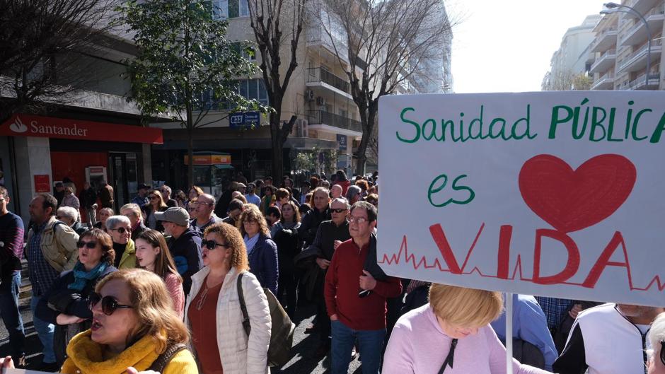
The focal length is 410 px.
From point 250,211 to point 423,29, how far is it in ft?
50.1

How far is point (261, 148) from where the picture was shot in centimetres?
2447

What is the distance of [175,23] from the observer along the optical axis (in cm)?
903

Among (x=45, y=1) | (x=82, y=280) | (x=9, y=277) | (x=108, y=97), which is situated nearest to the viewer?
(x=82, y=280)

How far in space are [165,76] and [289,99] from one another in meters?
15.7

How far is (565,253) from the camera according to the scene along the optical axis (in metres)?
1.52

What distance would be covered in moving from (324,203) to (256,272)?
7.08 ft

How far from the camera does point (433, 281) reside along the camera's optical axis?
166cm

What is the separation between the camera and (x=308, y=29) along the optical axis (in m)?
23.9

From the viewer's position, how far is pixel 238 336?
99.7 inches

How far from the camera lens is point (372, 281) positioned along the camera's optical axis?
10.4ft

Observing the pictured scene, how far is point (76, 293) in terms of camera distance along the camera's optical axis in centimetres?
297

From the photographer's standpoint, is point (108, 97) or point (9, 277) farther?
point (108, 97)

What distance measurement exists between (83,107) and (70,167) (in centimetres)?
233

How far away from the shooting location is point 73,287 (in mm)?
3021

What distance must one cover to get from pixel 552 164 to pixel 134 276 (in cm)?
180

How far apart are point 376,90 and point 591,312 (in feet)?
128

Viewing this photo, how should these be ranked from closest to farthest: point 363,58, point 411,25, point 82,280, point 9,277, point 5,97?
point 82,280, point 9,277, point 5,97, point 411,25, point 363,58

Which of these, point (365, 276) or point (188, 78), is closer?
point (365, 276)

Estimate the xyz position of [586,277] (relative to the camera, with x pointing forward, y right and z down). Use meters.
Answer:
(1.50, 0.93, 0.33)

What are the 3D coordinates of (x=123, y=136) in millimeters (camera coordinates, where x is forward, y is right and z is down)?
(14281, -7326, -1760)

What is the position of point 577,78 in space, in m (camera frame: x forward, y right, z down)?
(40.88, 24.59, -10.93)

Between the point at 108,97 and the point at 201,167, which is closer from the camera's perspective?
the point at 108,97
